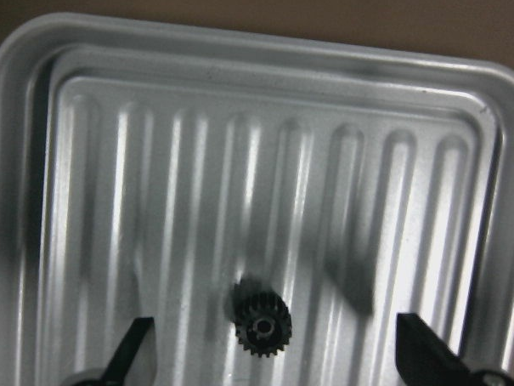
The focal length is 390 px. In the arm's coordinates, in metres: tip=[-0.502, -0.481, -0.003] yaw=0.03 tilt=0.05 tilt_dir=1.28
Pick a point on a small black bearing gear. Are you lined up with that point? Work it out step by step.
Small black bearing gear: at (262, 315)
Spot straight below the gripper: (273, 326)
Error right in the picture: about -0.006 m
Error up in the picture: about 0.010 m
Picture right, in the arm's axes = (cos(yaw), sin(yaw)) = (cos(0.03), sin(0.03)) = (1.000, 0.030)
Picture up, in the arm's axes = (-sin(yaw), cos(yaw)) = (-0.030, 1.000)
Move = error right * picture right + error up * picture up = -0.006 * (1.000, 0.030) + 0.010 * (-0.030, 1.000) = (-0.006, 0.010) m
Target = tip + move = (-0.502, -0.481) + (-0.006, 0.010) = (-0.508, -0.471) m
Length of the move = sqrt((-0.006)^2 + 0.010^2) = 0.012 m
Lined up (within 0.02 m)? 0.012 < 0.02, so yes
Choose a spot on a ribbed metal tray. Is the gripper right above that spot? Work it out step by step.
Ribbed metal tray: at (169, 162)
Spot straight below the gripper: (273, 326)
Error right in the picture: about -0.040 m
Error up in the picture: about 0.067 m
Picture right, in the arm's axes = (cos(yaw), sin(yaw)) = (cos(0.03), sin(0.03)) = (1.000, 0.030)
Picture up, in the arm's axes = (-sin(yaw), cos(yaw)) = (-0.030, 1.000)
Move = error right * picture right + error up * picture up = -0.040 * (1.000, 0.030) + 0.067 * (-0.030, 1.000) = (-0.042, 0.066) m
Target = tip + move = (-0.502, -0.481) + (-0.042, 0.066) = (-0.544, -0.415) m
Length of the move = sqrt((-0.042)^2 + 0.066^2) = 0.078 m
Lined up (within 0.02 m)? 0.078 >= 0.02, so no
